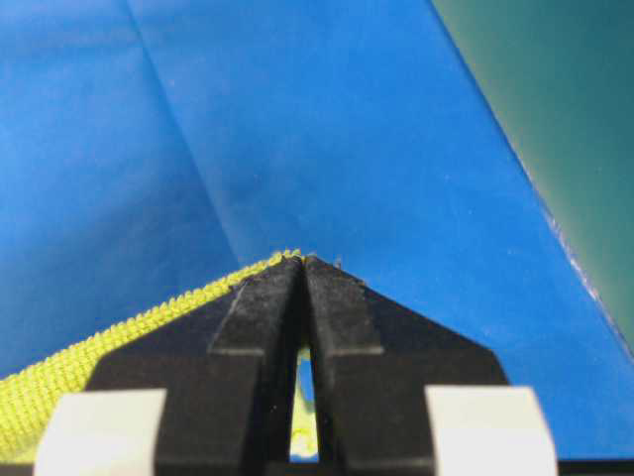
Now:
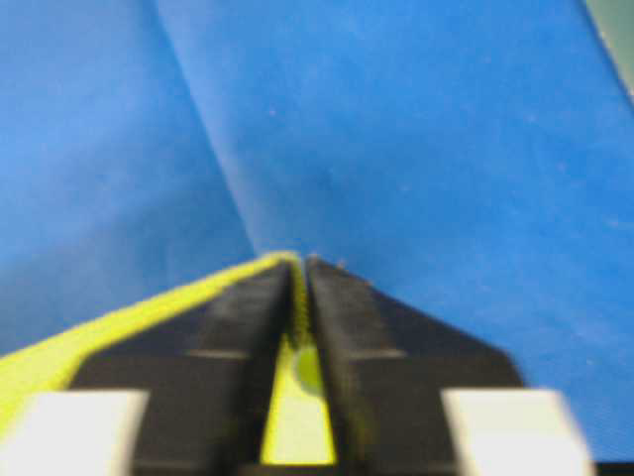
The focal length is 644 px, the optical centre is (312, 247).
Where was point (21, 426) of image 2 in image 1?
on the gripper
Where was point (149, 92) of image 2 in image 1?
[125, 150]
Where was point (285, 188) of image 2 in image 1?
[233, 218]
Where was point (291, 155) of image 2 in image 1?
[237, 193]
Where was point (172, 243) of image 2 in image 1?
[147, 262]
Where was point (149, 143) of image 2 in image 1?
[126, 188]
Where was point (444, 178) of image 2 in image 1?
[354, 207]
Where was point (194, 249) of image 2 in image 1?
[164, 266]
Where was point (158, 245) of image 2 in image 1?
[136, 264]
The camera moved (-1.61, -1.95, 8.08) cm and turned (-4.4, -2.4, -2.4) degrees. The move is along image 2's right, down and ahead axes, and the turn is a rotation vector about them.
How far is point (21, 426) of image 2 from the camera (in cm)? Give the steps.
In image 1: it moves with the camera, so can't triangulate
Depth ≈ 7.6 cm
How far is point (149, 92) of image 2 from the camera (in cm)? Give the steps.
In image 1: (125, 150)
Lens distortion: small
Corrected for the turn = (125, 150) rotated by (4.4, 2.4, 2.4) degrees = (157, 93)
Shift in x = 157 - 149 = 8 px, too small to triangulate
Depth ≈ 26.8 cm
